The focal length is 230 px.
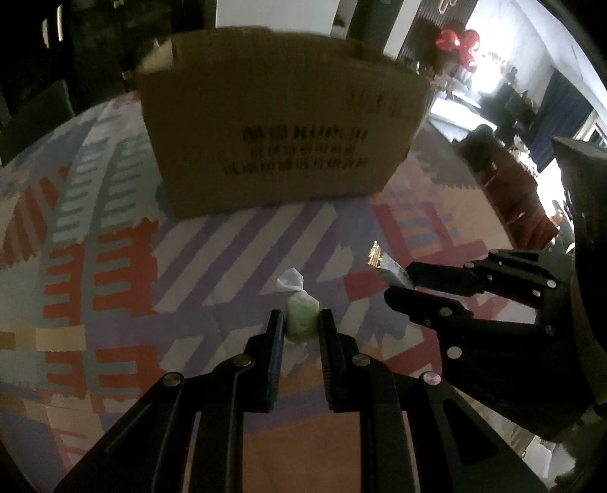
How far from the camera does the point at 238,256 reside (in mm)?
205

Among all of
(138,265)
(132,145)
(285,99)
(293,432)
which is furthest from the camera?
(132,145)

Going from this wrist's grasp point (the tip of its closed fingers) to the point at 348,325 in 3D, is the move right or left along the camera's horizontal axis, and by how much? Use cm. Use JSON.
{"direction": "right", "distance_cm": 4.2}

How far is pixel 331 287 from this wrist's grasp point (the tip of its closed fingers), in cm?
8.3

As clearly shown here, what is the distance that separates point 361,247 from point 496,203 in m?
0.496

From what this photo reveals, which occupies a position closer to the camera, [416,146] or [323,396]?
[323,396]

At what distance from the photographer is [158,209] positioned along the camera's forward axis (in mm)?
210

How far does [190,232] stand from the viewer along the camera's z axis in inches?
8.10

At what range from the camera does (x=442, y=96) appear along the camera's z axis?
163.1cm

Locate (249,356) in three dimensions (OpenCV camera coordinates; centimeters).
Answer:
(-2.0, 3.7, 8.1)

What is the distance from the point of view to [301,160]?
0.599 ft

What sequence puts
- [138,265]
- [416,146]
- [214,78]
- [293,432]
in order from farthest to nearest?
[416,146]
[138,265]
[293,432]
[214,78]

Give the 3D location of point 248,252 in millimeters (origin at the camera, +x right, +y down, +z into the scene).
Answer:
(-47, -5, 208)

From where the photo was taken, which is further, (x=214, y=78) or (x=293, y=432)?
(x=293, y=432)

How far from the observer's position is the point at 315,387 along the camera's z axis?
168 millimetres

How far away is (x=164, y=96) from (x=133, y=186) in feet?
0.560

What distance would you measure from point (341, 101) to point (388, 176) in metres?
0.122

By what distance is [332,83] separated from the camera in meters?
0.120

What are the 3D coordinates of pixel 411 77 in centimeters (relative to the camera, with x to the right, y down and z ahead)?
(8.2, -13.3, 11.9)

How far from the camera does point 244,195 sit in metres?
0.204

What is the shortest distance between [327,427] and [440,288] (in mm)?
140

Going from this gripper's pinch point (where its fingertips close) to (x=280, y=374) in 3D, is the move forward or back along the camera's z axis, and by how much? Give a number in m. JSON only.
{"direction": "forward", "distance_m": 0.038}

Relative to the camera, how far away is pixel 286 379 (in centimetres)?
16.8

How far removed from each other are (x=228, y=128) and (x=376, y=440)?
0.572ft

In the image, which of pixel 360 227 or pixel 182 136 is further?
pixel 360 227

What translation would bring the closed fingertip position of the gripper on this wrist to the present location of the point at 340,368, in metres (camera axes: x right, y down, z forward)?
(0.015, 0.005, -0.054)

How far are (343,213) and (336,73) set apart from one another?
15.3 cm
